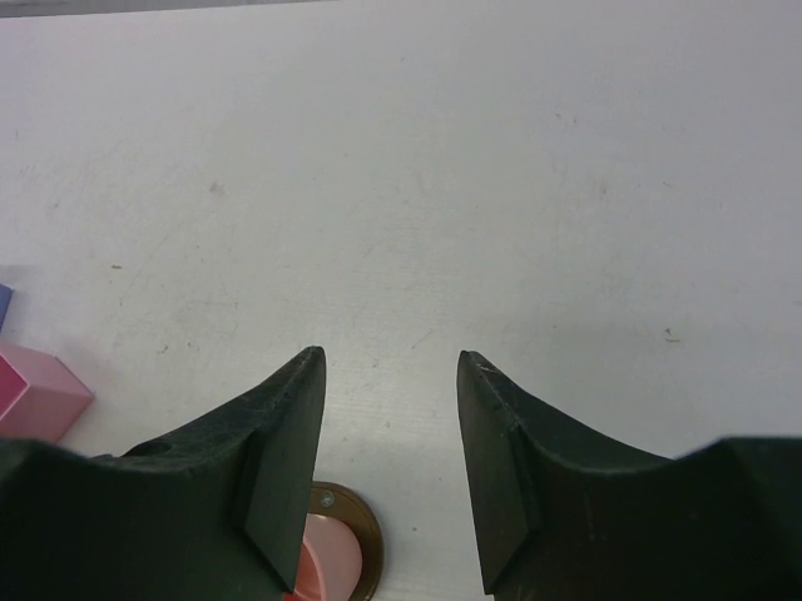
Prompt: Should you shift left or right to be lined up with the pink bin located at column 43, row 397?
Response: Left

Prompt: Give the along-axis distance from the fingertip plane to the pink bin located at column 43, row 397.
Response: 118 millimeters

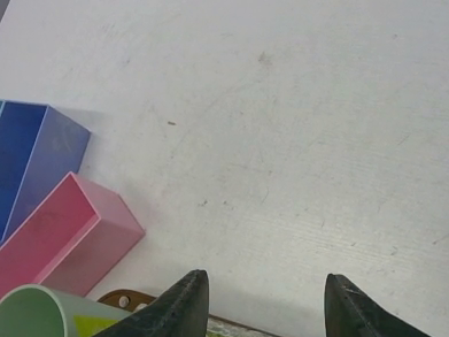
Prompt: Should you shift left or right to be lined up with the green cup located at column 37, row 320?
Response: Left

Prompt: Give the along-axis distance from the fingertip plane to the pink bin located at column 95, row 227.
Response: 201 millimeters

